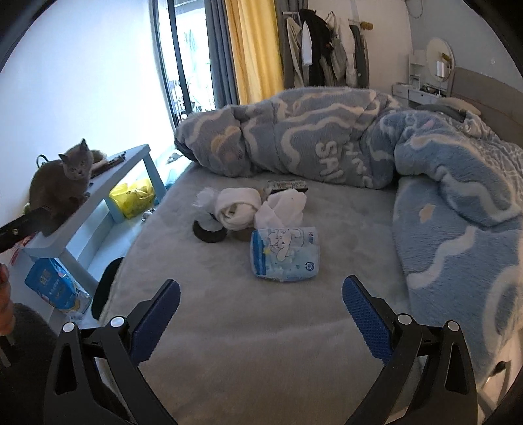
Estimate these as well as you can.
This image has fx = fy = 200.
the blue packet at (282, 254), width 7.7 centimetres
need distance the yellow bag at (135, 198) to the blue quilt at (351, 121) 130.1 centimetres
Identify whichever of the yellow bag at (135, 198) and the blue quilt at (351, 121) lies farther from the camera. the yellow bag
